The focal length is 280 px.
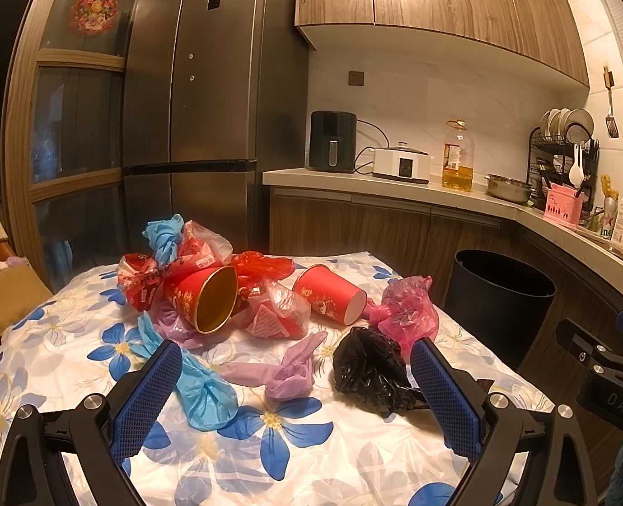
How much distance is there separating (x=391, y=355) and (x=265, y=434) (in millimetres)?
138

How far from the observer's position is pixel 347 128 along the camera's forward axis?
1247mm

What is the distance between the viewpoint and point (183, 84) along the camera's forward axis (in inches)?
34.00

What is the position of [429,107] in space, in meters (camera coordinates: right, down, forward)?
(0.651, -0.792, 1.274)

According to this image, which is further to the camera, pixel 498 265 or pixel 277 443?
pixel 498 265

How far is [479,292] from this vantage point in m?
0.39

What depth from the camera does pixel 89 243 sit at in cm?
102.8

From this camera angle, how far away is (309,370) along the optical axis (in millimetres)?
250

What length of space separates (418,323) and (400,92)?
55.76 inches

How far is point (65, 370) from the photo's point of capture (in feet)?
0.65

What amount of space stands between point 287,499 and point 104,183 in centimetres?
140.4

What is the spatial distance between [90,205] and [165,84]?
0.66m

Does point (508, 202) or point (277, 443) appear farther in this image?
point (508, 202)

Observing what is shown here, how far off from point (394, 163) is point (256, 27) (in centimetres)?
79.2

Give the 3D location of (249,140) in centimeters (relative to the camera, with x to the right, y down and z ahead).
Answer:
(-21.1, -39.6, 90.3)

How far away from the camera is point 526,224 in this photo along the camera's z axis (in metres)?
0.72

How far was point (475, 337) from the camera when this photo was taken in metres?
0.40

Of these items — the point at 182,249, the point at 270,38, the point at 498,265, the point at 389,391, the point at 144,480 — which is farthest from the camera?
the point at 270,38

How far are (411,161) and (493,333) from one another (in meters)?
0.91

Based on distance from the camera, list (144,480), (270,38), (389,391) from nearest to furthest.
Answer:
1. (144,480)
2. (389,391)
3. (270,38)

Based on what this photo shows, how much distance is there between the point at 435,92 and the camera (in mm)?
1237

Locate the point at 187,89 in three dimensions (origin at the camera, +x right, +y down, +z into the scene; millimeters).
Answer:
(-465, -642, 867)

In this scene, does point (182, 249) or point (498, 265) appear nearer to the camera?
point (182, 249)
